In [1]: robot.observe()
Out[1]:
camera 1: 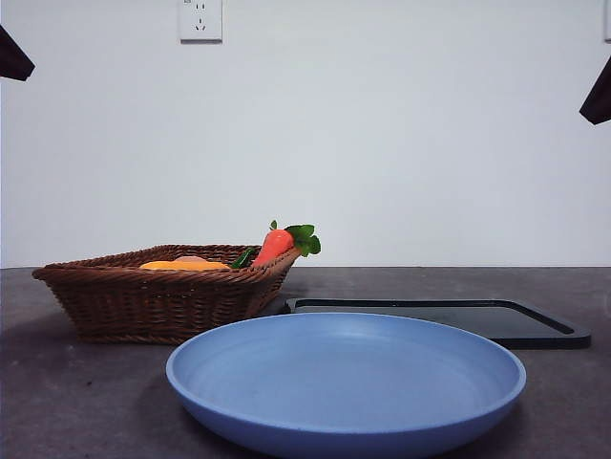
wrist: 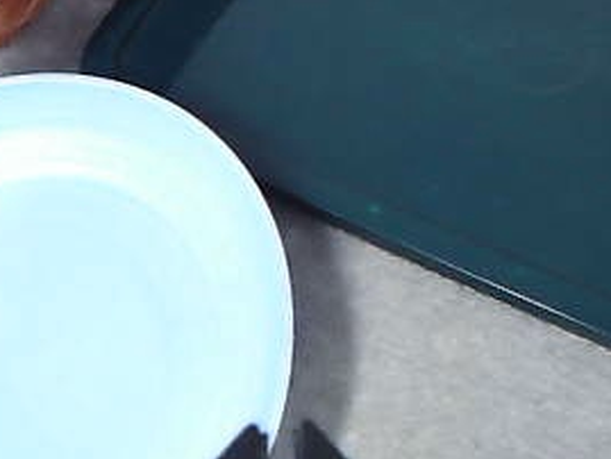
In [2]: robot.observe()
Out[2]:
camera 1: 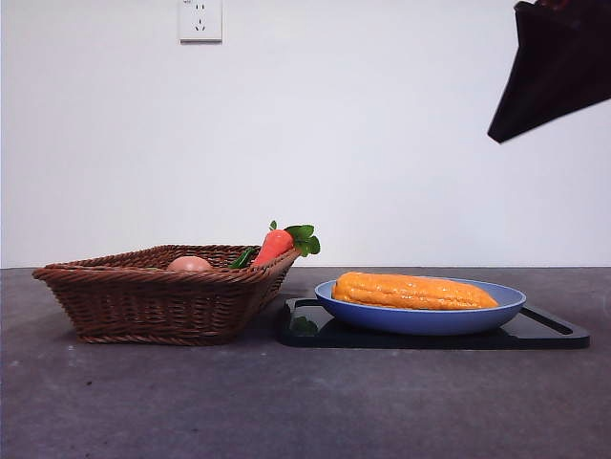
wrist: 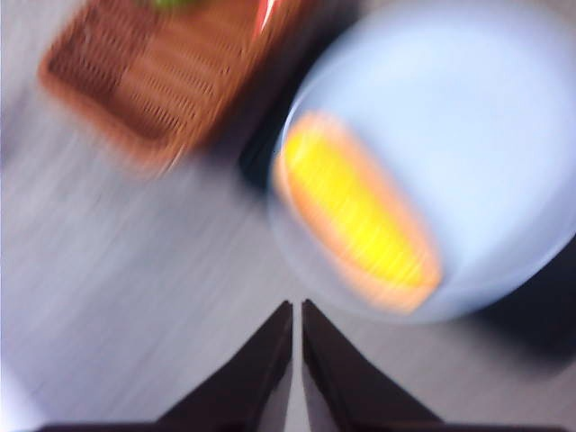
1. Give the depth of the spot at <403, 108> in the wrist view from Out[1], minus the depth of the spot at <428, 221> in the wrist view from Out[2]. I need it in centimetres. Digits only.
5.8
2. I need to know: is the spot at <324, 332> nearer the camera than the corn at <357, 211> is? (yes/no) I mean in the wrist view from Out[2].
Yes.
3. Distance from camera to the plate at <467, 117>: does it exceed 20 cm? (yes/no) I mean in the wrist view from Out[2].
Yes.
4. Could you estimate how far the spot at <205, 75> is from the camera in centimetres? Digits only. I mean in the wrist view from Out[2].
35.3
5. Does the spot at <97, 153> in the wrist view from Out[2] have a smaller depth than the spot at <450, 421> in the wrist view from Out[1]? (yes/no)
No.
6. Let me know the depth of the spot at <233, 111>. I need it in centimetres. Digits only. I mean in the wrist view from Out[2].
34.3
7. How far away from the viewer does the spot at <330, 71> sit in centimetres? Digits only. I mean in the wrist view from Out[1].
34.1
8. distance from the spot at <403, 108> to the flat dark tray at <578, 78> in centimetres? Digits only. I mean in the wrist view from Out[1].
5.4
